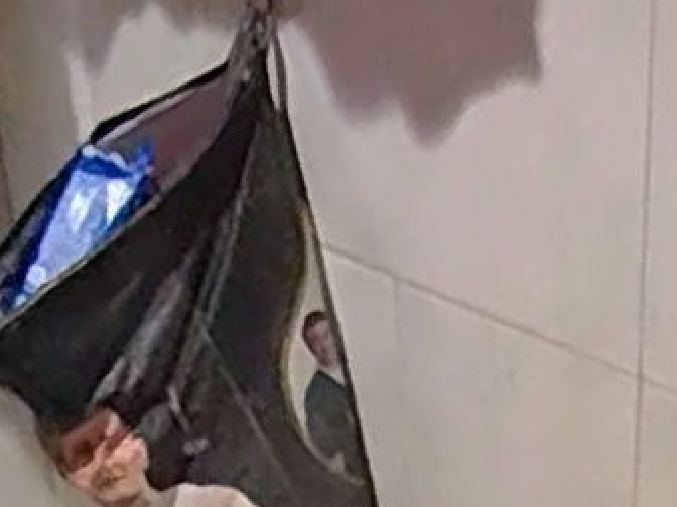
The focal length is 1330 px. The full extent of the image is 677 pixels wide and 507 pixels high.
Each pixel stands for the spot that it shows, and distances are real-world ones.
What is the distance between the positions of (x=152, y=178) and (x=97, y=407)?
14.4cm

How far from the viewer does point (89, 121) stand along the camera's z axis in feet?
3.610

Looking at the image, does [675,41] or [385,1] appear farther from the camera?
[385,1]

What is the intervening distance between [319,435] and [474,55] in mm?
273

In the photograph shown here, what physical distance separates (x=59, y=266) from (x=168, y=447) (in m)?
0.129

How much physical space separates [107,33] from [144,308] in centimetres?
31.2

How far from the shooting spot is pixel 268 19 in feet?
2.757

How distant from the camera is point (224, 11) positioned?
36.32 inches

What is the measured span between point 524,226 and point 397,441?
0.692 ft

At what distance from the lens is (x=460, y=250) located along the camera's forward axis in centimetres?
75.8

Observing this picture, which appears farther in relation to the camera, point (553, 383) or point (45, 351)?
point (45, 351)

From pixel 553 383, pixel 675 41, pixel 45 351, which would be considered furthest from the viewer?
pixel 45 351

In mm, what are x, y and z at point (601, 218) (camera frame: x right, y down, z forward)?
(132, -18, 661)

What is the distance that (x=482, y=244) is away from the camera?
74.1 centimetres

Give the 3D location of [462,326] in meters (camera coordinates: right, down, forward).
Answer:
(0.073, 0.043, 0.778)

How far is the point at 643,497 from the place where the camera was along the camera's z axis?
2.241 feet

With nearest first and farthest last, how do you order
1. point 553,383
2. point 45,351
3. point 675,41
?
point 675,41 < point 553,383 < point 45,351

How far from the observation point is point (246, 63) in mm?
836

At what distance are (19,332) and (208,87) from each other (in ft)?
0.620

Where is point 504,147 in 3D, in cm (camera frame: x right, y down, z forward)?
(8.9, -5.7, 70.8)

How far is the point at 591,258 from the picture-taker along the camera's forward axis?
2.206ft

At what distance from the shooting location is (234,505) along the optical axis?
838 mm

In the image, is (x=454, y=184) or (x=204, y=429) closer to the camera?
(x=454, y=184)
